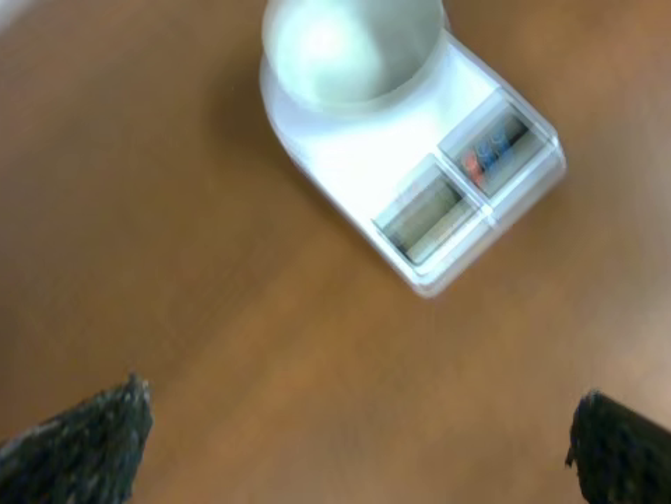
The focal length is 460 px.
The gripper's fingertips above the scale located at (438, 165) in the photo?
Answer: No.
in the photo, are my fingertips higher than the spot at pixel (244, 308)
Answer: No.
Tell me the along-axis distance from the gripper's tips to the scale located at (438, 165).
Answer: 26.3 cm.
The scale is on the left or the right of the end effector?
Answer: Right.
